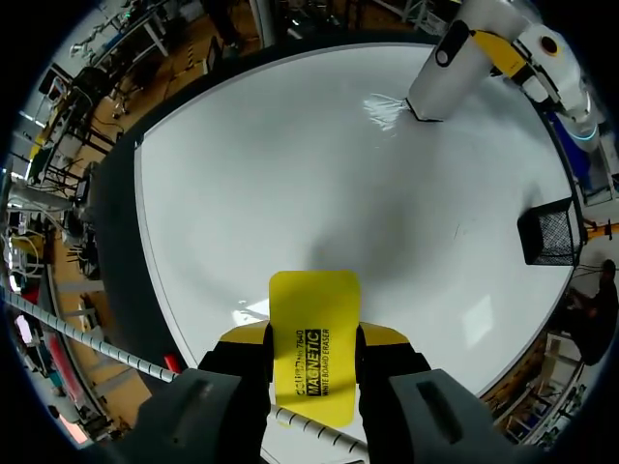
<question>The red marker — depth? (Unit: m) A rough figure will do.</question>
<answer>0.17</answer>
